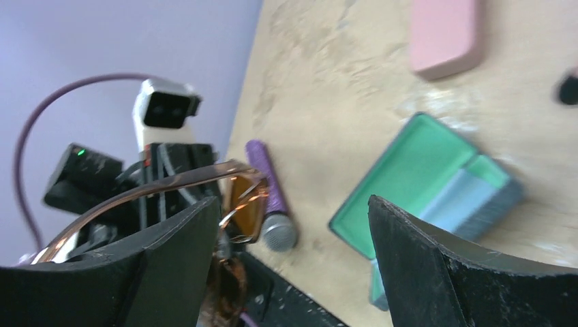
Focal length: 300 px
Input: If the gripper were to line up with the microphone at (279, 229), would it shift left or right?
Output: Hmm, left.
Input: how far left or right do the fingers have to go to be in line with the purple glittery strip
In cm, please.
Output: Looks like 7.1 cm left.
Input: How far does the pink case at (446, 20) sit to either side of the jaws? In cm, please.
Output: I'd say 15.5 cm right.
